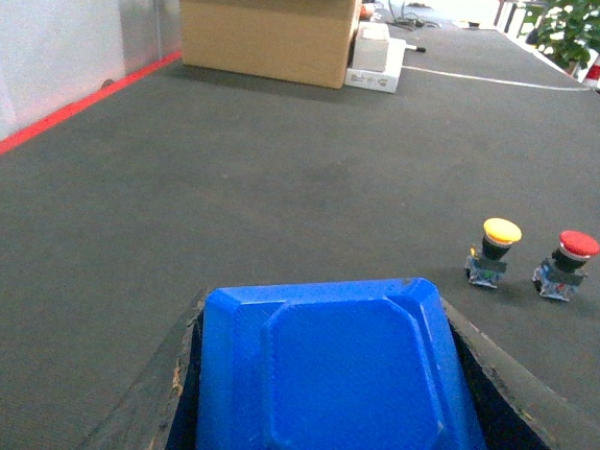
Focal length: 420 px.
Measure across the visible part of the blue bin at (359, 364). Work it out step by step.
True span ~ 4.8 cm
Endpoints: (201, 364), (459, 364)
Span in pixels = 459 - 201 = 258 px
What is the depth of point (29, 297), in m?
0.442
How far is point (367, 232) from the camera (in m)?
0.579
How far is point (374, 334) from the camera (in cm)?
7.3
